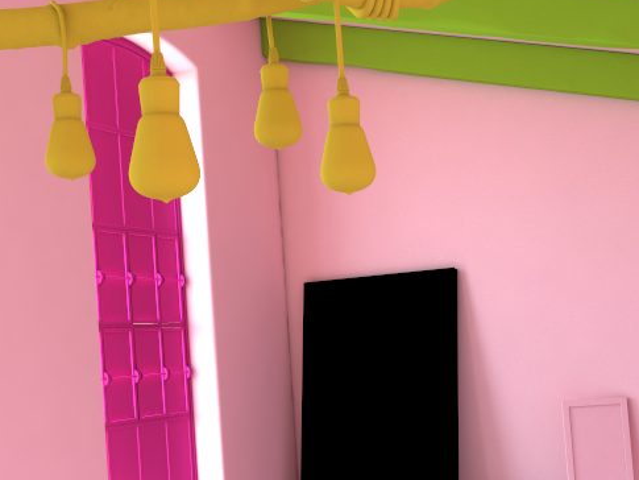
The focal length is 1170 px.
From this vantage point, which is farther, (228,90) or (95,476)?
(228,90)

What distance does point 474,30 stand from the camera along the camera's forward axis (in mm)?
6083

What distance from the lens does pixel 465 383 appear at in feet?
25.9

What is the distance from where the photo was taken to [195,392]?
762 centimetres

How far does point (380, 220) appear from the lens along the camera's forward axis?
8.25 meters

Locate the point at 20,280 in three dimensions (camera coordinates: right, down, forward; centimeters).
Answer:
(-151, 21, 594)

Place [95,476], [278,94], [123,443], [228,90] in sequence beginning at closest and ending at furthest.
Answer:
[278,94] < [95,476] < [123,443] < [228,90]

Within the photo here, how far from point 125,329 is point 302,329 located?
69.3 inches

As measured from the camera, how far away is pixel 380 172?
8.27 m

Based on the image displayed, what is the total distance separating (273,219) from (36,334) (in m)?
2.79

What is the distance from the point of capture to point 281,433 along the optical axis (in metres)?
8.25

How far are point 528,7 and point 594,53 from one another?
174 centimetres

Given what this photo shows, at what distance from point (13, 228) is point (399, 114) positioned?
3.22 meters

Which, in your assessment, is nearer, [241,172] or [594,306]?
[594,306]

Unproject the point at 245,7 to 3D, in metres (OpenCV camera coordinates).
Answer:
(-0.15, -0.47, 2.43)

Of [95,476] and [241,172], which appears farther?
[241,172]

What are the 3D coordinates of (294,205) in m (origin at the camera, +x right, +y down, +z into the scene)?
(-0.18, -0.25, 8.55)

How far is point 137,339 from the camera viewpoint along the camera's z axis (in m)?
7.16

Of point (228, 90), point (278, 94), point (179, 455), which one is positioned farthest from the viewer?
point (228, 90)

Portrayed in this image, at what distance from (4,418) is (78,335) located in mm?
737

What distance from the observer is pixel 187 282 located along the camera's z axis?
7.69 m

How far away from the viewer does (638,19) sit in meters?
5.68

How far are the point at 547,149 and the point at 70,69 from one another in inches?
124
